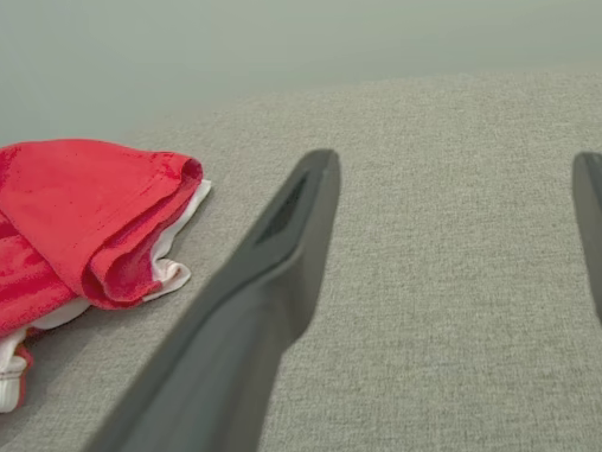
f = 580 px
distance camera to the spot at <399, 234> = 12.0 inches
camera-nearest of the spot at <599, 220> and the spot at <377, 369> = The spot at <599, 220>
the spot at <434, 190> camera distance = 12.8 inches
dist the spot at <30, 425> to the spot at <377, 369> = 6.0 inches
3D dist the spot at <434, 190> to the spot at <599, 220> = 9.5 inches
